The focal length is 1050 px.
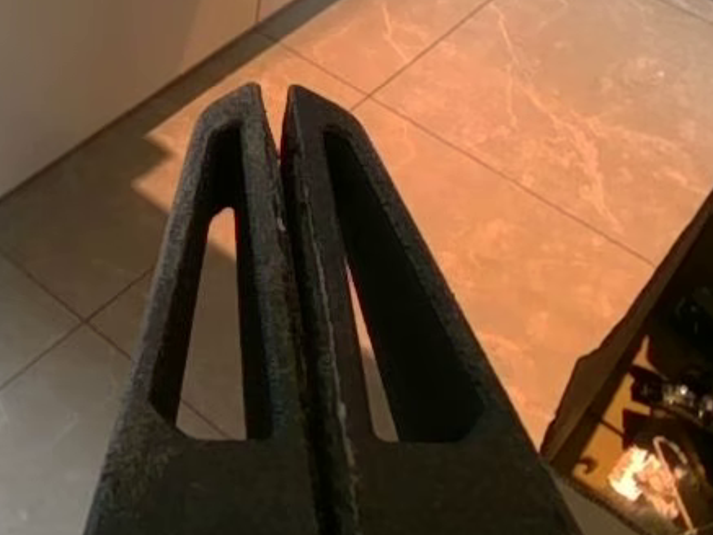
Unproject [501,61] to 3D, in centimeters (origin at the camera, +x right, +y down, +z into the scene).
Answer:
(22.6, -33.4, 172.5)

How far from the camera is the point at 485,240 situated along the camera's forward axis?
4.829ft

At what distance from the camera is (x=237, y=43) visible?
5.276ft

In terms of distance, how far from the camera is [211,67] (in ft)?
5.153

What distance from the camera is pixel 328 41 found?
5.550 feet

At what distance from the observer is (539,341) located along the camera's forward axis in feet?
4.533

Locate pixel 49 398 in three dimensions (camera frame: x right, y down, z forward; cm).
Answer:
(-35.7, 15.2, 120.2)

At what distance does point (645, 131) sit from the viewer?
1663mm

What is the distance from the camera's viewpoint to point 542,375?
1348mm

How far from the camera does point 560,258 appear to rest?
1476 mm

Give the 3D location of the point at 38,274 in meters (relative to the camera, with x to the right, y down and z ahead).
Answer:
(-0.403, 0.010, 1.295)

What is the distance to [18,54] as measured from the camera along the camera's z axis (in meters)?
1.107
